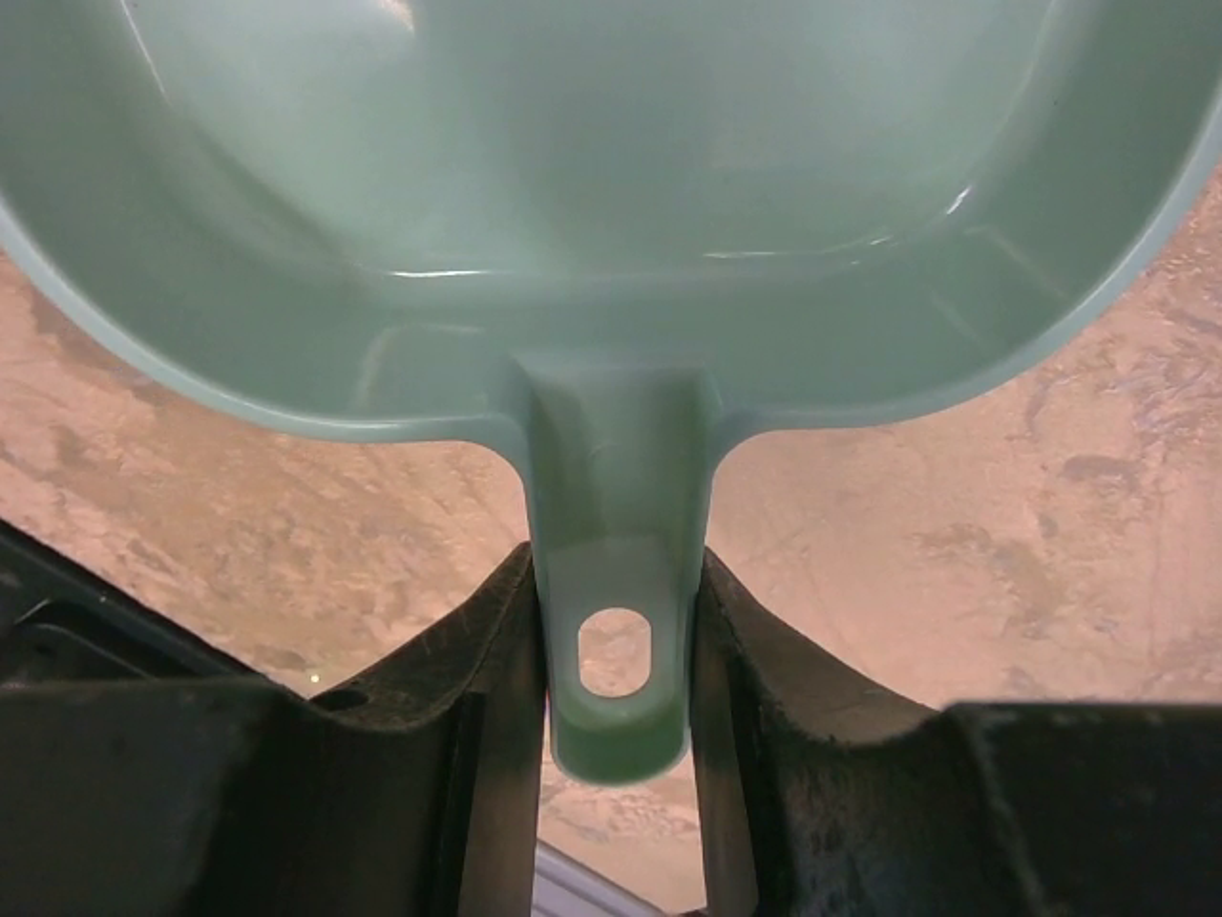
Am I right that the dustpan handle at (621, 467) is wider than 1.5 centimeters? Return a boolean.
True

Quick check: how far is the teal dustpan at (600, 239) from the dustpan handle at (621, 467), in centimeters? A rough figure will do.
4 centimeters

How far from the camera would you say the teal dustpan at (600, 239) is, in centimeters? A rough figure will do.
12 centimeters

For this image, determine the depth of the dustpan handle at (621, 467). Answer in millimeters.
113 millimeters

